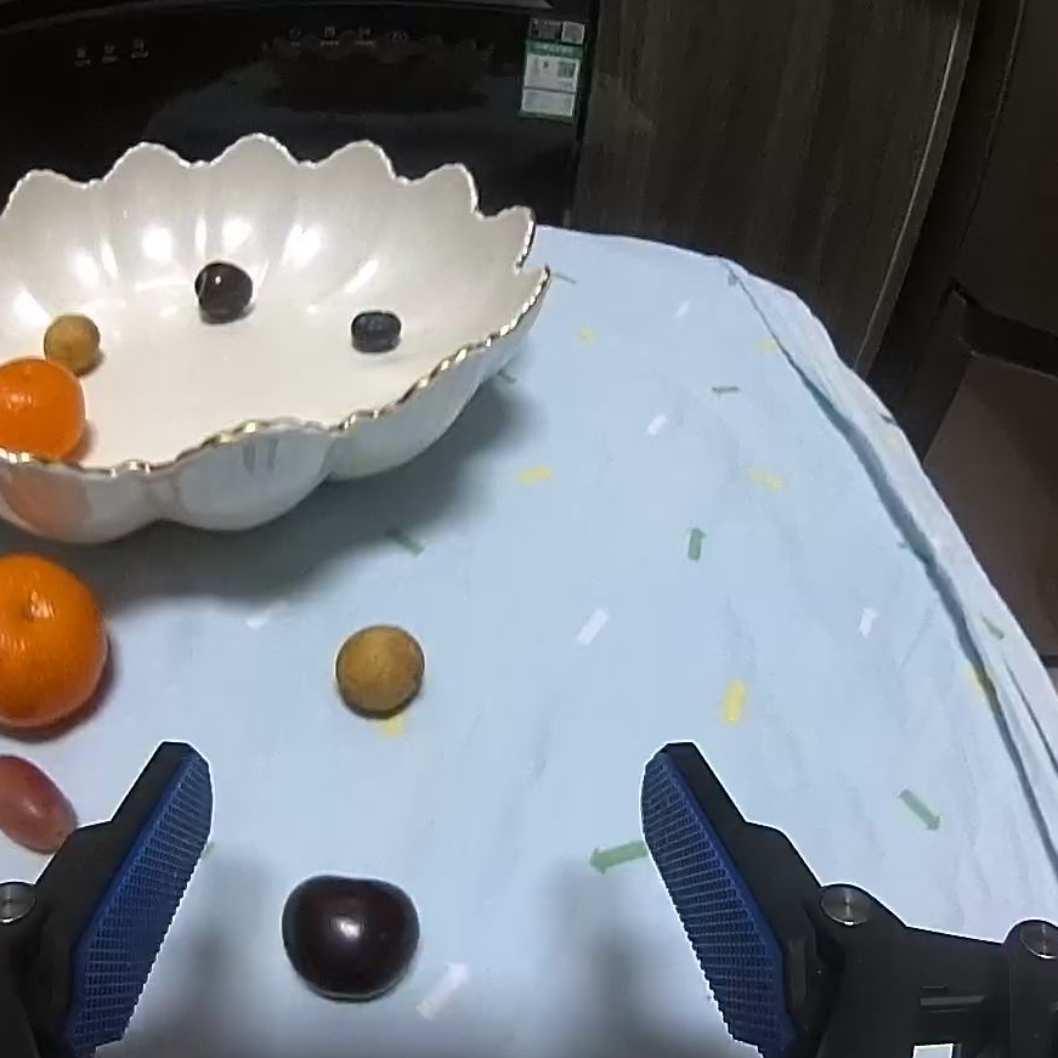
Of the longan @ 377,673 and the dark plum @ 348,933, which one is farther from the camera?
Looks like the longan.
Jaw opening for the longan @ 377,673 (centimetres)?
I'd say 2.2 centimetres.
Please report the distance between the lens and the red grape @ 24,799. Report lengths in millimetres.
I'd estimate 151 millimetres.
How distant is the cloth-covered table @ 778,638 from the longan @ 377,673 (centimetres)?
They're about 12.3 centimetres apart.
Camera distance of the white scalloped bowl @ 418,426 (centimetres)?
The white scalloped bowl @ 418,426 sits about 20.6 centimetres away.
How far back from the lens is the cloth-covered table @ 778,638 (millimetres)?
210 millimetres.
